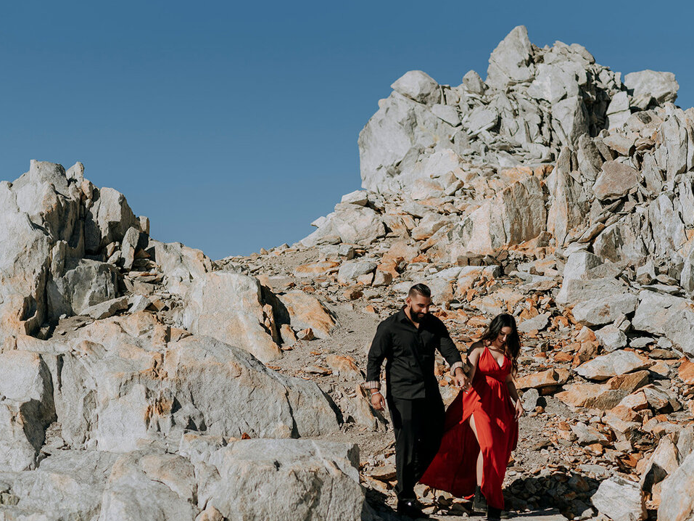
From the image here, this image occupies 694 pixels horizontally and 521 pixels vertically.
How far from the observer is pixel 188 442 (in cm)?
742

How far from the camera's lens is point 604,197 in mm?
20036

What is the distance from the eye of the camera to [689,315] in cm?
1360

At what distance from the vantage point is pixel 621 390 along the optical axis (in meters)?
11.7

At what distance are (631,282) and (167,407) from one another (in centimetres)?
1149

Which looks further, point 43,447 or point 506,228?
point 506,228

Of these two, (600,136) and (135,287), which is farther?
(600,136)

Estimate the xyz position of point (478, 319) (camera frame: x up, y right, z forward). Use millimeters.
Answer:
(-1341, 2982, 15675)

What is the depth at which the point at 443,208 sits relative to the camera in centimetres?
2534

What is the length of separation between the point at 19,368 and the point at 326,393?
16.0 ft

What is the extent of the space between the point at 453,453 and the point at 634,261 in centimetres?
1209

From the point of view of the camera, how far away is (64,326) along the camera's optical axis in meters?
15.7

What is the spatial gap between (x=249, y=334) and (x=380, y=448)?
5251mm

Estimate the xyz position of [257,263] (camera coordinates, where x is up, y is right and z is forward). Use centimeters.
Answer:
(-9, -308, 2429)

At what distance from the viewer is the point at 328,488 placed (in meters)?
6.26

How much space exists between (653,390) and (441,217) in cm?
1326

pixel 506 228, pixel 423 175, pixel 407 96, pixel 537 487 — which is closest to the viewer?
pixel 537 487

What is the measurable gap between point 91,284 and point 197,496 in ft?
38.0

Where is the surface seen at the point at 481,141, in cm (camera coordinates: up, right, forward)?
(544, 615, 3136)

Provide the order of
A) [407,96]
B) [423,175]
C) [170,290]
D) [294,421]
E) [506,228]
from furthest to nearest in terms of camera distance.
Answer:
[407,96] → [423,175] → [506,228] → [170,290] → [294,421]

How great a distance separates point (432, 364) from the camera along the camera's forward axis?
7669mm

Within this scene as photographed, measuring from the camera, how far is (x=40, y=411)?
1064cm

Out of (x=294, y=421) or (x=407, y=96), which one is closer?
(x=294, y=421)
